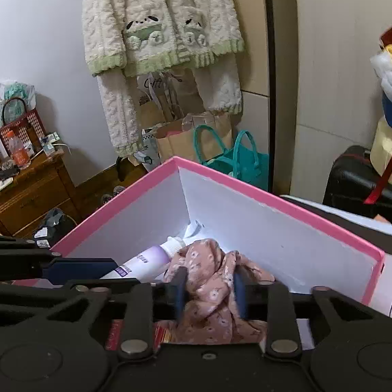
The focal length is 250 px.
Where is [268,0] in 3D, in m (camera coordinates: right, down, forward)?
(0.159, -0.462, 0.447)

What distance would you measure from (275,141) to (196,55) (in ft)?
1.384

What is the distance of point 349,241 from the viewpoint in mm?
147

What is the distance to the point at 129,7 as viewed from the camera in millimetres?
603

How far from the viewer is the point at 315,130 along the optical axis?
79.1 cm

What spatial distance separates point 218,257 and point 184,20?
859mm

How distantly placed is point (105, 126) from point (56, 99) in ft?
1.151

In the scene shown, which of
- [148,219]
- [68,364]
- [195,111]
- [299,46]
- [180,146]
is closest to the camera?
[68,364]

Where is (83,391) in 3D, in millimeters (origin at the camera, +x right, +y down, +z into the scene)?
(-24, 39, 37)

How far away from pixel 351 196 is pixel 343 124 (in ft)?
0.879

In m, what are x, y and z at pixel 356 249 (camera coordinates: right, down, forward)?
(0.107, 0.034, 0.143)

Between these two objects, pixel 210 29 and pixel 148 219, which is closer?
pixel 148 219

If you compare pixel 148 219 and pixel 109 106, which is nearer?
pixel 148 219

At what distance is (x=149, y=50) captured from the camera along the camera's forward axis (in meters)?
0.703

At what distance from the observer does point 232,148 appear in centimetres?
103.3

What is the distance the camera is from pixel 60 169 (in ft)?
3.179

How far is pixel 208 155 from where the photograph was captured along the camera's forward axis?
3.383 feet

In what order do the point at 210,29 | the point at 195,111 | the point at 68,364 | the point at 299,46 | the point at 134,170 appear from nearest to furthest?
1. the point at 68,364
2. the point at 299,46
3. the point at 210,29
4. the point at 195,111
5. the point at 134,170

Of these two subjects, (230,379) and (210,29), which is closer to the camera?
(230,379)

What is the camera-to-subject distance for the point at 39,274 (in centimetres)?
14.0

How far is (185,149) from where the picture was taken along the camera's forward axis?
0.997 meters

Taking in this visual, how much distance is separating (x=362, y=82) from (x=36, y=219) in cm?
133.6
